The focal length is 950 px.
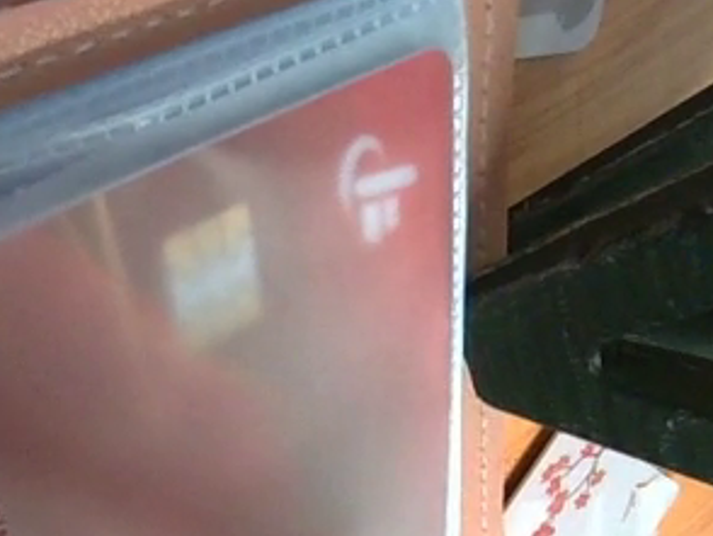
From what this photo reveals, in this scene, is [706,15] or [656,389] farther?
[706,15]

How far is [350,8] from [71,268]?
0.104 ft

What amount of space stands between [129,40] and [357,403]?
0.042 metres

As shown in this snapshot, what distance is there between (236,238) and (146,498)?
23mm

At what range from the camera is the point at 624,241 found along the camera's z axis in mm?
90

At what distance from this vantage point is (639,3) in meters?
0.118

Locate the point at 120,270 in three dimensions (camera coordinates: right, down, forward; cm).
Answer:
(-1.7, 0.0, 6.9)

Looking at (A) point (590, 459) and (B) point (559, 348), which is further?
(A) point (590, 459)

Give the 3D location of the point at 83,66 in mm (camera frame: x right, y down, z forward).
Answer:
(-20, -15, 69)

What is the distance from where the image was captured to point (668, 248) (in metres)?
0.088

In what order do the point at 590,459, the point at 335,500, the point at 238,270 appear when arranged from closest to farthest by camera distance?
the point at 238,270, the point at 335,500, the point at 590,459

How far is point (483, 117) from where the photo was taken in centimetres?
10.5

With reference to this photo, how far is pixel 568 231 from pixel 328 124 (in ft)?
0.106

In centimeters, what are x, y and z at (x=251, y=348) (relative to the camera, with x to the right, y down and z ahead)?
(-0.9, 0.7, 8.0)

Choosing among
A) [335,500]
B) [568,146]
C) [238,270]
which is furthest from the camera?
[568,146]

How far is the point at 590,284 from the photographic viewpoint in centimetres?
9.4

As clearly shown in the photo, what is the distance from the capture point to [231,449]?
8.3cm

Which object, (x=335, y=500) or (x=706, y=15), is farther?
(x=706, y=15)

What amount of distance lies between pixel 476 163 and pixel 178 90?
0.044 m

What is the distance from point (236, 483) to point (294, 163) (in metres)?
0.030

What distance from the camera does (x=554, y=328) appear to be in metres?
0.098

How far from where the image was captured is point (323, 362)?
0.088 meters

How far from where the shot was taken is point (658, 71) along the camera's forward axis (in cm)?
12.7
